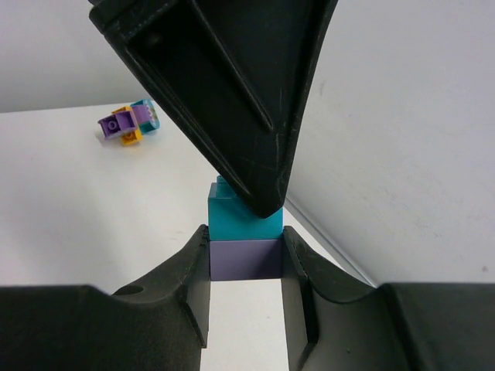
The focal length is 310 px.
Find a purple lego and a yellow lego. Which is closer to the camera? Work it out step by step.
Purple lego: at (250, 259), depth ≈ 13.4 cm
Yellow lego: at (133, 137), depth ≈ 55.3 cm
Compare the depths: 13.4 < 55.3
Closer to the camera: purple lego
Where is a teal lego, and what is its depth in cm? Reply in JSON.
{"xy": [233, 222], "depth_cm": 13.1}
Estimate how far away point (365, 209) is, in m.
0.558
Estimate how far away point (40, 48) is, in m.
0.558
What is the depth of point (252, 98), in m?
0.097
